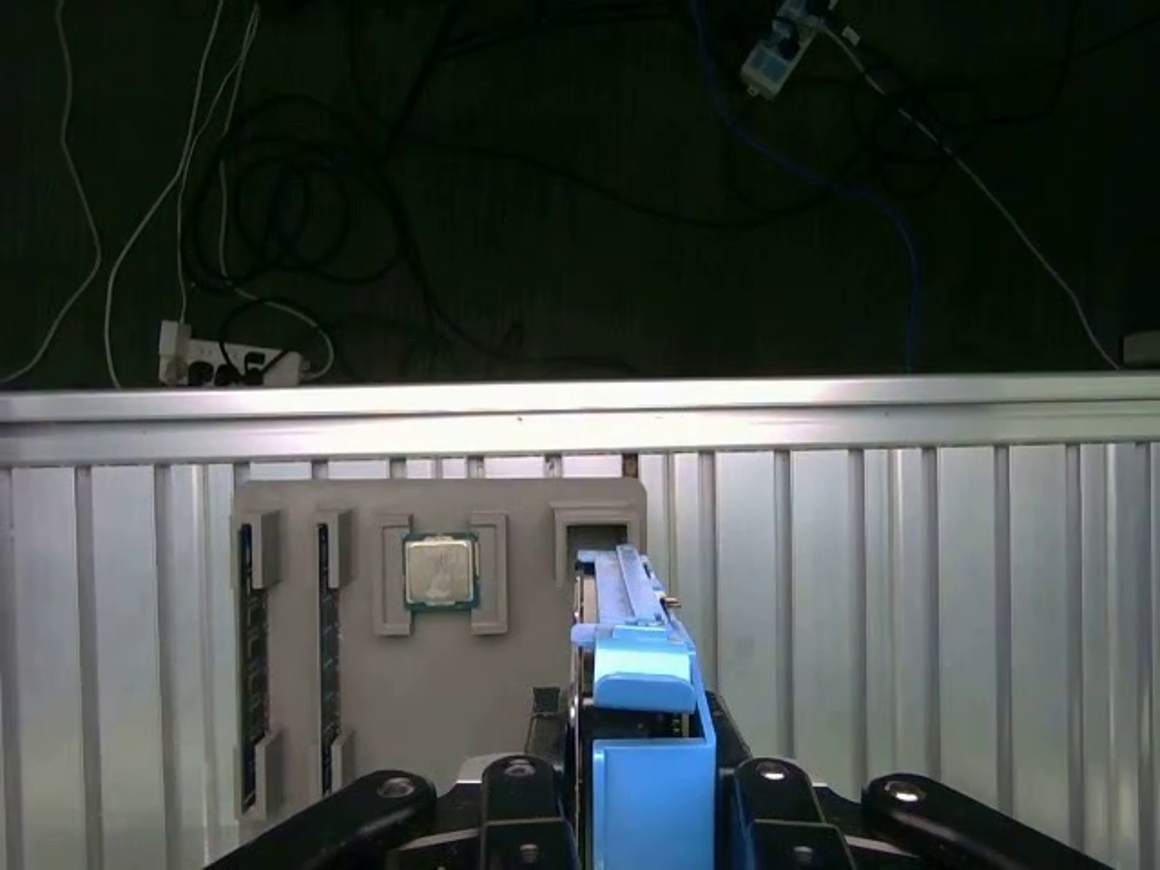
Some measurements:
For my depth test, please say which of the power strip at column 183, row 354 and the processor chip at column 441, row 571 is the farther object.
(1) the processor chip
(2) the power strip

2

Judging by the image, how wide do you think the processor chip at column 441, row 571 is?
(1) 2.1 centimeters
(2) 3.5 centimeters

2

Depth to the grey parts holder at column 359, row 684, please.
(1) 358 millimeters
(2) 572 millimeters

1

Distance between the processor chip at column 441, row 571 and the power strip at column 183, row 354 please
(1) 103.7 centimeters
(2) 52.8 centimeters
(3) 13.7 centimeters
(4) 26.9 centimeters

1

